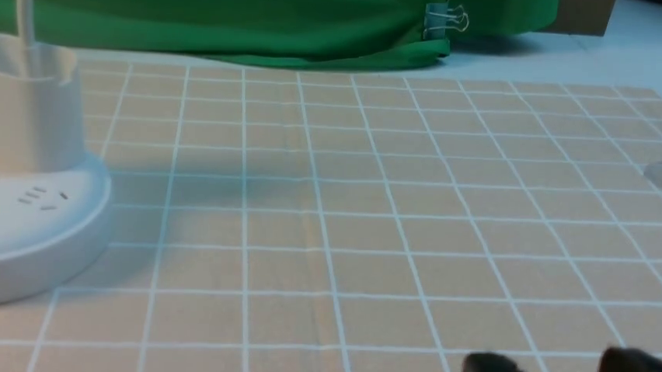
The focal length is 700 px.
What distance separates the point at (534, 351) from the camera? Depth: 36.6 cm.
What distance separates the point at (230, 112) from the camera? Depth: 55.2 cm.
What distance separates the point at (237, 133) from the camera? Depth: 52.5 cm.
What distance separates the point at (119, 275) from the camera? Depth: 37.5 cm.
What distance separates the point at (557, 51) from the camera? Depth: 75.7 cm.
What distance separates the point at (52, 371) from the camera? Depth: 31.3 cm.
